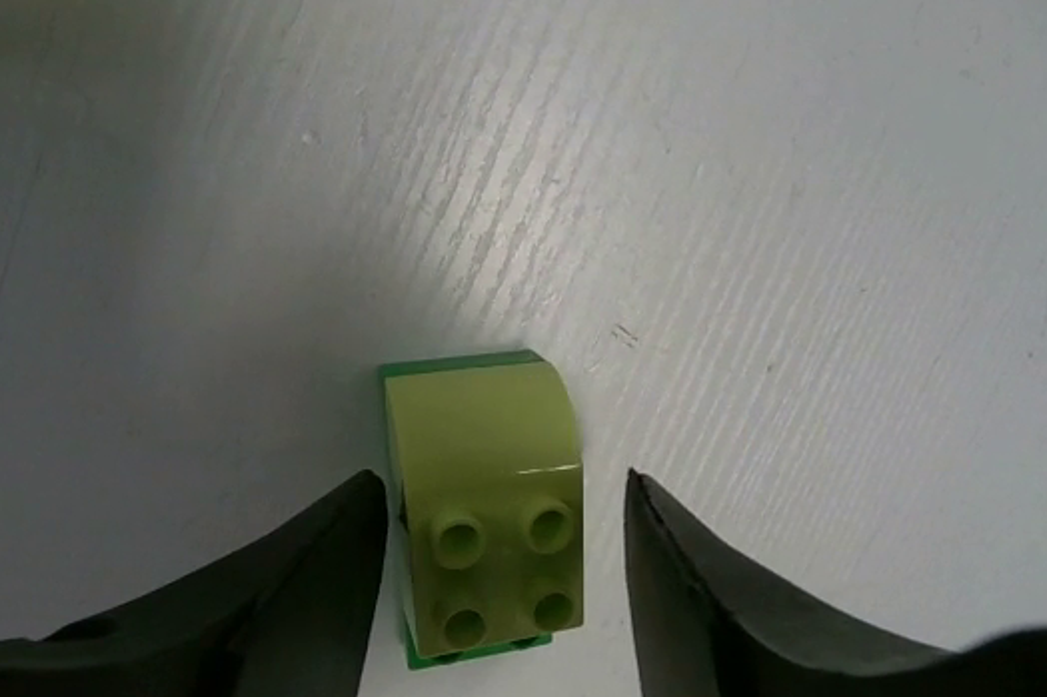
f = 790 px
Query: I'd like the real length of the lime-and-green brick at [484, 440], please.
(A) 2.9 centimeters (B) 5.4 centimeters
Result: (B) 5.4 centimeters
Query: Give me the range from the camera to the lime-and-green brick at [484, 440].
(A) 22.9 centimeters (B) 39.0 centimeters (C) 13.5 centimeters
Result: (C) 13.5 centimeters
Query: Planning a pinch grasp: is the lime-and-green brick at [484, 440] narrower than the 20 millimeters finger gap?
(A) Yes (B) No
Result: (B) No
